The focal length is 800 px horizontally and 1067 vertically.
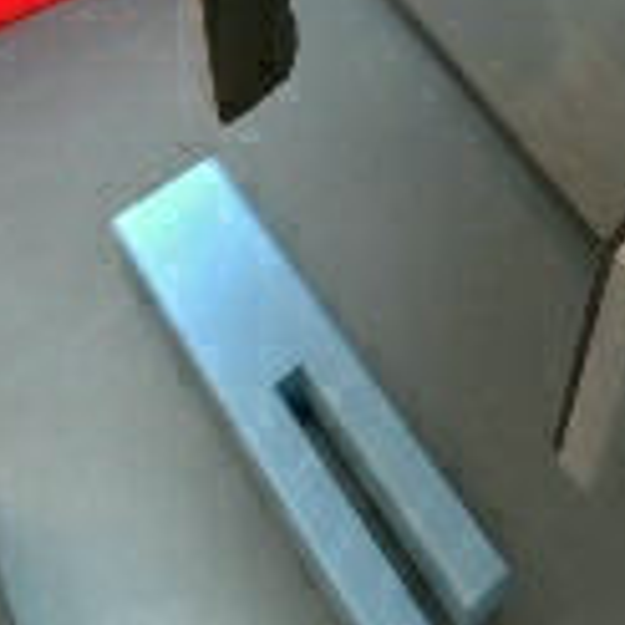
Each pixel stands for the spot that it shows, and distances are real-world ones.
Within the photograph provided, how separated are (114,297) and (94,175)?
0.047 metres

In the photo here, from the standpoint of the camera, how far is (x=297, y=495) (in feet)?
0.716

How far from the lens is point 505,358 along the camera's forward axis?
25.6 centimetres

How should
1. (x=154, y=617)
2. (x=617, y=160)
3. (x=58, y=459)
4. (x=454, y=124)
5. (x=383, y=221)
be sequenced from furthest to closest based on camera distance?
(x=454, y=124), (x=383, y=221), (x=617, y=160), (x=58, y=459), (x=154, y=617)

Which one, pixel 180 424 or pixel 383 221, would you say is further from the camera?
pixel 383 221

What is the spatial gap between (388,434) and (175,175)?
12.4 cm

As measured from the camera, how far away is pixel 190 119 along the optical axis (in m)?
0.317

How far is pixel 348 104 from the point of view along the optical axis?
318 mm

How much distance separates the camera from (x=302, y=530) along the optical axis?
0.700ft

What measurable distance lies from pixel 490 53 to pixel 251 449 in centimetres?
15.6

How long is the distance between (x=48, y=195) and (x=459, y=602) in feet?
0.620

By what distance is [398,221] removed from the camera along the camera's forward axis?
28.7 cm

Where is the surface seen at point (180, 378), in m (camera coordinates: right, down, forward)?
(-0.042, 0.016, 0.258)

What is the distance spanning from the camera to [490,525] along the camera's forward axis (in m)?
0.228

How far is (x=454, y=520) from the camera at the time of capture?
0.696 ft

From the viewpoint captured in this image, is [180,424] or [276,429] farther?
[180,424]

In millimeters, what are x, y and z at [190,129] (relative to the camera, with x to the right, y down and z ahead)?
(-46, -53, 314)

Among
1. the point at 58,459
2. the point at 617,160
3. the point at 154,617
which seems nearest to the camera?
the point at 154,617

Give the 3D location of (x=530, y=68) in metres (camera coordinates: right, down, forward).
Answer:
(0.081, -0.067, 0.293)

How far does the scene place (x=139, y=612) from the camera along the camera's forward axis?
220 millimetres

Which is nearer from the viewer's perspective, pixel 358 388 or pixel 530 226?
pixel 358 388

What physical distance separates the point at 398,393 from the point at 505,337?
4.0 centimetres
